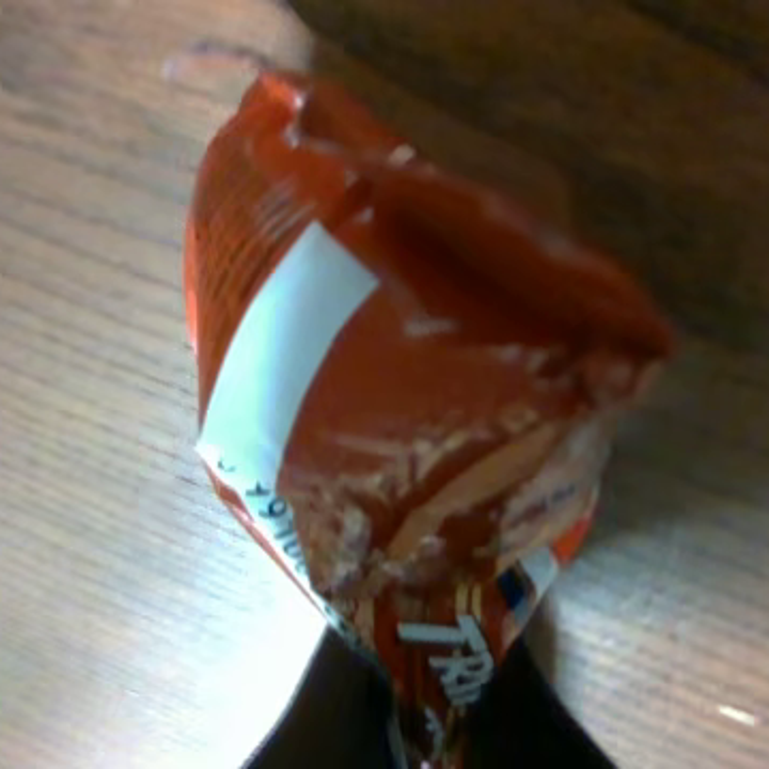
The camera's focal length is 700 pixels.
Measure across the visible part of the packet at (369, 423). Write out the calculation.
Actual size ≈ 4.9 cm
Endpoints: (188, 323), (579, 540)
Size in the image = sqrt((579 - 188)^2 + (540 - 323)^2) = 447 px
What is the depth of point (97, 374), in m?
0.100
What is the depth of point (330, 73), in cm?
6.9
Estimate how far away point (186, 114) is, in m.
0.076
